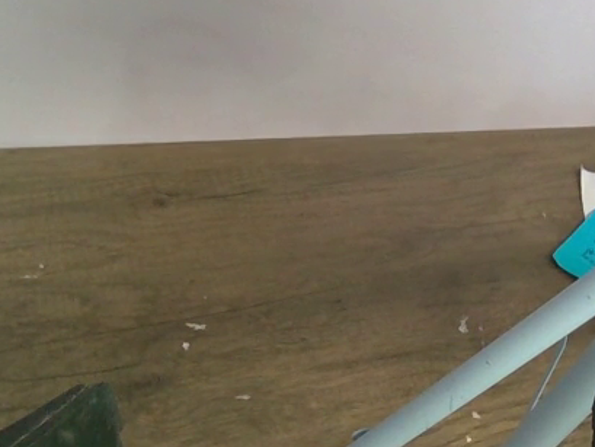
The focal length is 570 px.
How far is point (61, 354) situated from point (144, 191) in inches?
7.27

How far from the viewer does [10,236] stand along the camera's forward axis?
49.2cm

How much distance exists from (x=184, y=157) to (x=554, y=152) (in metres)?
0.502

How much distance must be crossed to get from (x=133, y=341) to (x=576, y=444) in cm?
35.7

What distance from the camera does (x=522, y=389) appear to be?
18.43 inches

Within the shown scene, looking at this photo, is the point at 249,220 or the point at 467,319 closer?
the point at 467,319

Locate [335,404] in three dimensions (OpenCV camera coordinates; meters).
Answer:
(0.029, 0.135, 0.431)

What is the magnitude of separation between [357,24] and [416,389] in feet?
1.208

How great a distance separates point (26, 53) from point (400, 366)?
41.8 cm

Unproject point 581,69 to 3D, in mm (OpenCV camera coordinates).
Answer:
(389, -212, 740)

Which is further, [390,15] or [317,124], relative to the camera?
[317,124]

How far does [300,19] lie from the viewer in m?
0.565

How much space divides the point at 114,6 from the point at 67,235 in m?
0.201

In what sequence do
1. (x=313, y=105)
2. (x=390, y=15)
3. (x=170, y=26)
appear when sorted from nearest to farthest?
(x=170, y=26)
(x=390, y=15)
(x=313, y=105)

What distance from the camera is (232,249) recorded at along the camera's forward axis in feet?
1.724

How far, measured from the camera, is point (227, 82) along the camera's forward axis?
1.940 ft

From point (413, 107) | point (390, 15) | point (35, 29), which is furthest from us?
point (413, 107)

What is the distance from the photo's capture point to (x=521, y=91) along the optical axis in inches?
28.89

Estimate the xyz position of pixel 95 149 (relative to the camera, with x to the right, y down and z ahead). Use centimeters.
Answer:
(-20.2, -7.5, 59.0)

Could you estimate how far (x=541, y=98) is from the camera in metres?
0.756

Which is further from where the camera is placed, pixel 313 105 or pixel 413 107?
pixel 413 107

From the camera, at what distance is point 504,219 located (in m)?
0.632

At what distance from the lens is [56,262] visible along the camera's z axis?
48.1cm
